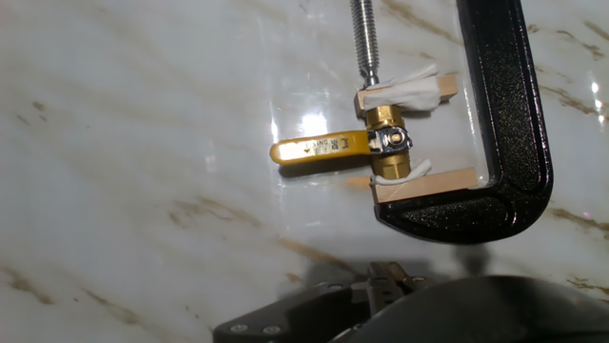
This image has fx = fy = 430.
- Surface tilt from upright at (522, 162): 89 deg
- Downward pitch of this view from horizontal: 86 deg
